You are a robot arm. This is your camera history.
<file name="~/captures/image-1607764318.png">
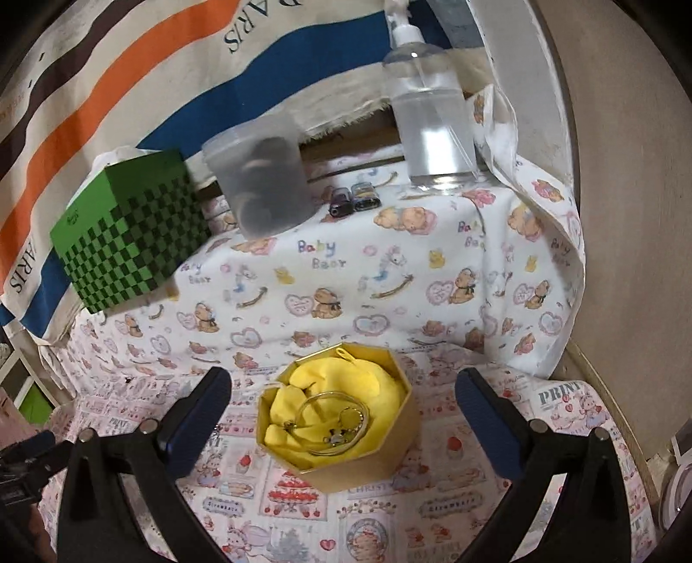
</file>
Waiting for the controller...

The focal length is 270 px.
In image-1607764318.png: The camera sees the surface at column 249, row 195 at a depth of 8.3 in.
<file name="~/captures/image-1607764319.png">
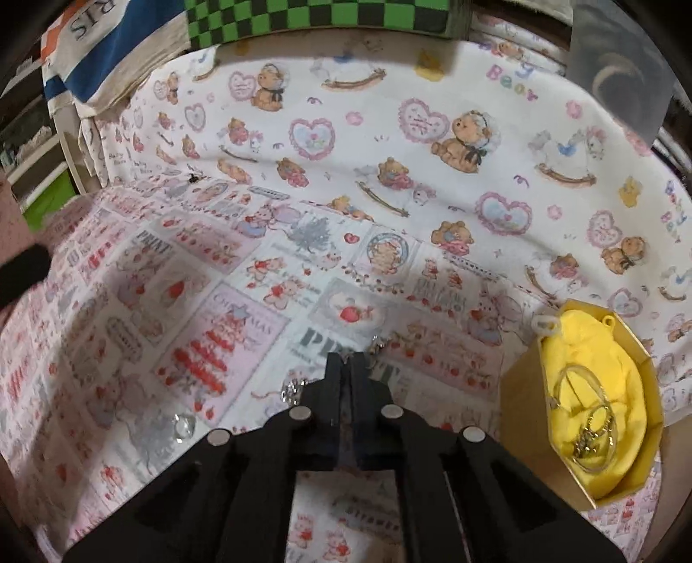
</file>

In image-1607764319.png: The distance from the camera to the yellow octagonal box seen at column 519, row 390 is 4.1 in.
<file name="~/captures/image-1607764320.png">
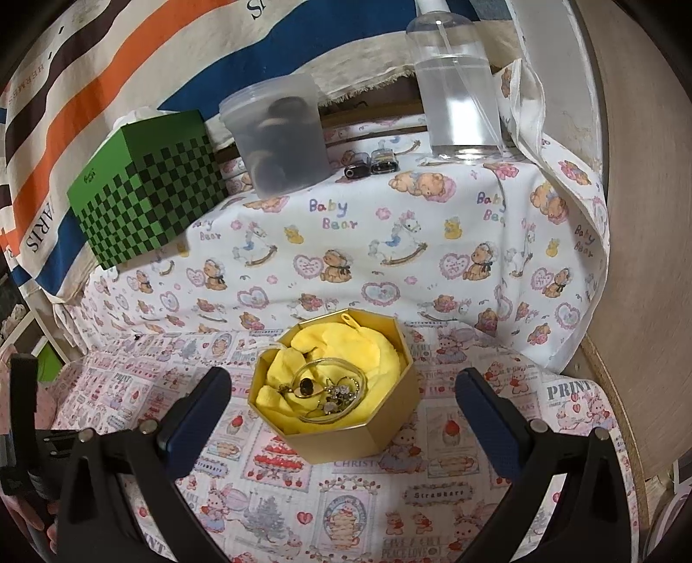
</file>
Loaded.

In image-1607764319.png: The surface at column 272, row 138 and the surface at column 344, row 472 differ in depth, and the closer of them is the surface at column 344, row 472.
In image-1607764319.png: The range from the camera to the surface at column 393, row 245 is 7.0 in.
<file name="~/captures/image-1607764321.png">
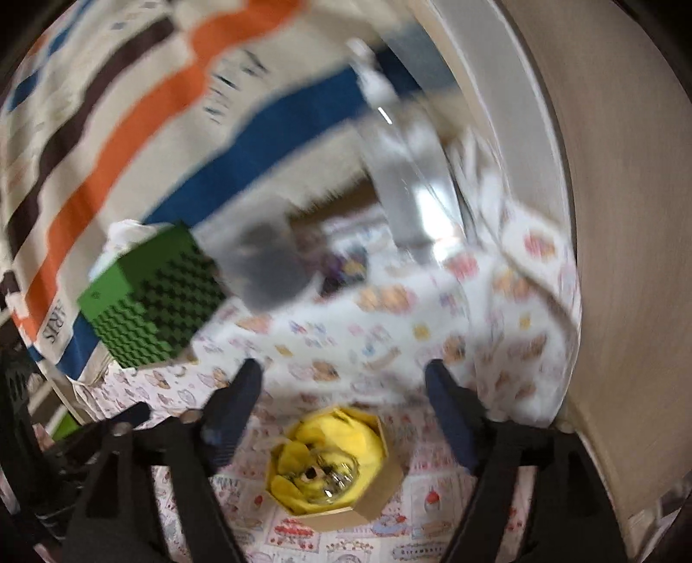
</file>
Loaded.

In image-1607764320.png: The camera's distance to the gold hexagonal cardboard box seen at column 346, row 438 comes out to 5.4 in.
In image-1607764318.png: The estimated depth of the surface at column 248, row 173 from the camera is 7.9 in.
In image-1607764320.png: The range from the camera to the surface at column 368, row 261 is 8.7 in.
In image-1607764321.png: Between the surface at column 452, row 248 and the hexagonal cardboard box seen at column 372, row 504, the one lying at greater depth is the surface at column 452, row 248.
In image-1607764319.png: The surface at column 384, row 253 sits 6.9 in from the camera.
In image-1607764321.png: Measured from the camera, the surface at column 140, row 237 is 9.6 in away.
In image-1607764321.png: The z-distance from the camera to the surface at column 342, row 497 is 6.6 in.
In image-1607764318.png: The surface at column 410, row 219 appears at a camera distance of 7.8 in.
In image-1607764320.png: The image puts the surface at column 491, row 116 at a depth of 6.5 in.
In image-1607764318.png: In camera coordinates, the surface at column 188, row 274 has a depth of 9.1 in.
